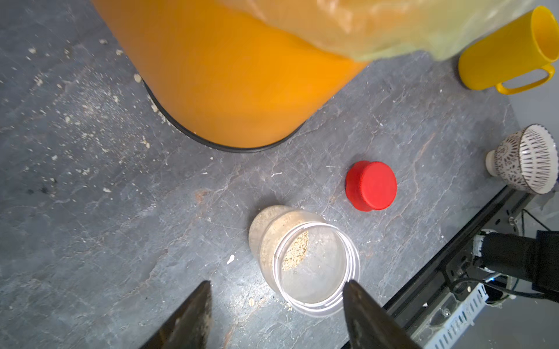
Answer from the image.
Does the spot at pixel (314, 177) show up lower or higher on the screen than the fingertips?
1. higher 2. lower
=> 1
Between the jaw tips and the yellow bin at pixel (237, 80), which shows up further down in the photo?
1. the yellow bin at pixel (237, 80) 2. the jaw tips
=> 2
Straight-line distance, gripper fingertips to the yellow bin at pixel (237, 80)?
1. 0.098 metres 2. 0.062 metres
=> 1
